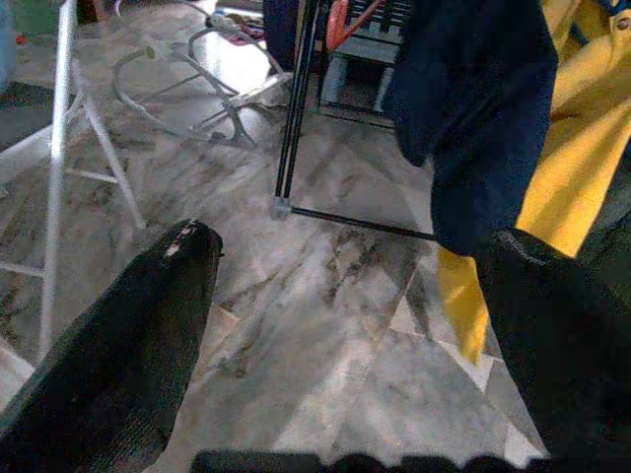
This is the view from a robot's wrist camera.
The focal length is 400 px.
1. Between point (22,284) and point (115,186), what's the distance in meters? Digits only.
0.369
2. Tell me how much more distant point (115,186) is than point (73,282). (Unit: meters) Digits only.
0.249
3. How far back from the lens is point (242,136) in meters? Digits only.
1.256
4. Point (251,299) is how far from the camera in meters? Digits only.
0.927
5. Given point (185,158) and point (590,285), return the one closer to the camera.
point (590,285)
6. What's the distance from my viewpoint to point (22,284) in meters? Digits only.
0.863
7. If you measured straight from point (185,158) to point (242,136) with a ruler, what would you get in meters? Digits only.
0.199
